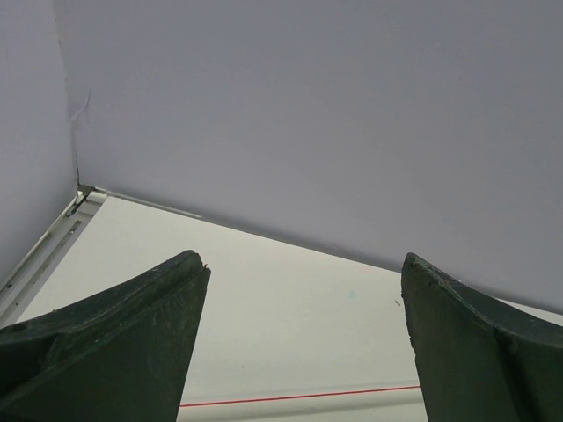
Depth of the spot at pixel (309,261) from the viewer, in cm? 66 cm
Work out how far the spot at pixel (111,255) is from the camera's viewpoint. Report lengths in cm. 58 cm
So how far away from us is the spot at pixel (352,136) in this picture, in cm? 54 cm
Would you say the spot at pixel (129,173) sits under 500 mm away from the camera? no
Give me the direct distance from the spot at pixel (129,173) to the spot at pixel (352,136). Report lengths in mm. 367 mm
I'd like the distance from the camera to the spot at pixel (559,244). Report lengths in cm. 62 cm
